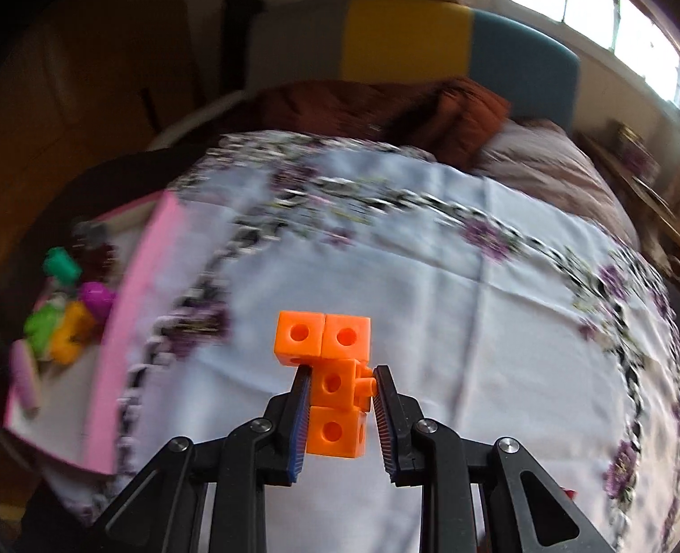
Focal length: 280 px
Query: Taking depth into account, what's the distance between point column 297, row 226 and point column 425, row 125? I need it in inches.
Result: 15.7 inches
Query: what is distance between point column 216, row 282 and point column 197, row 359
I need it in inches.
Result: 2.7 inches
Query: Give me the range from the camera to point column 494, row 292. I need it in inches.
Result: 8.3 inches
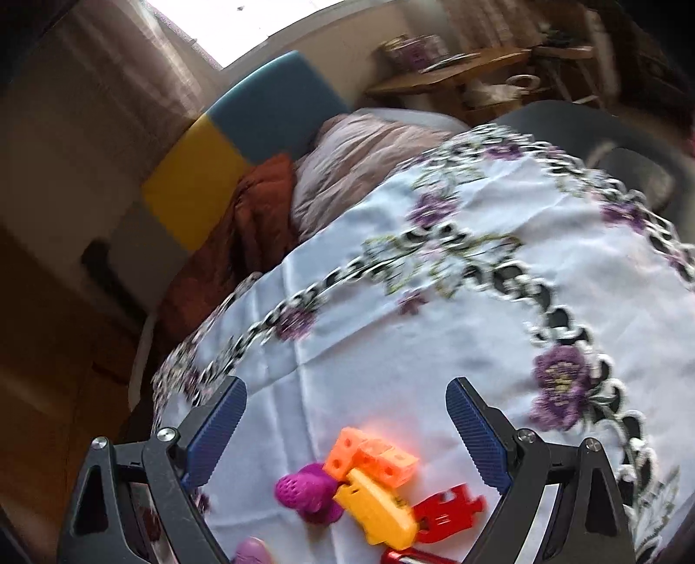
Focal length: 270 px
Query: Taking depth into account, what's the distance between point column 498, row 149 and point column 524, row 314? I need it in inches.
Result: 10.1 inches
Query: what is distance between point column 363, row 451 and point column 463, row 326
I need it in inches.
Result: 4.8 inches
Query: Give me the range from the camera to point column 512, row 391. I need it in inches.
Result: 5.9 inches
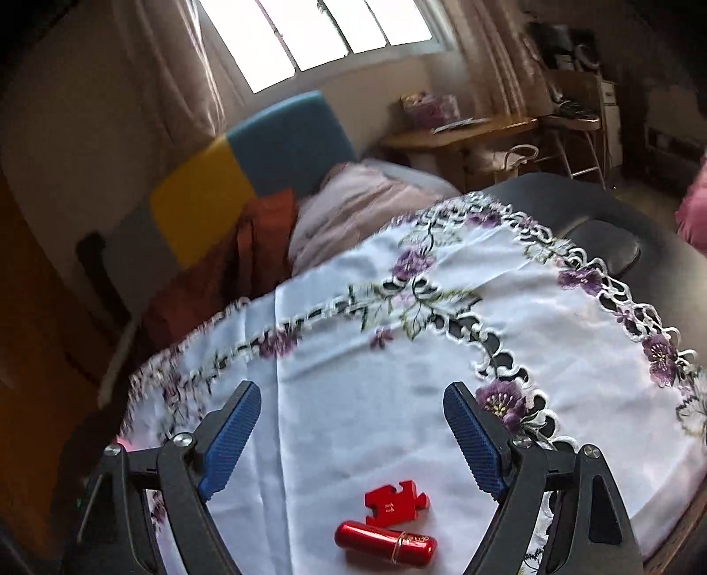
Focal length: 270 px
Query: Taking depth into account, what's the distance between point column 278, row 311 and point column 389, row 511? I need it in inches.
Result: 12.7 inches
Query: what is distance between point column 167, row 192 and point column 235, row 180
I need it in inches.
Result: 11.0 inches
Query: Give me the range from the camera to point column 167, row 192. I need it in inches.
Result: 29.7 inches
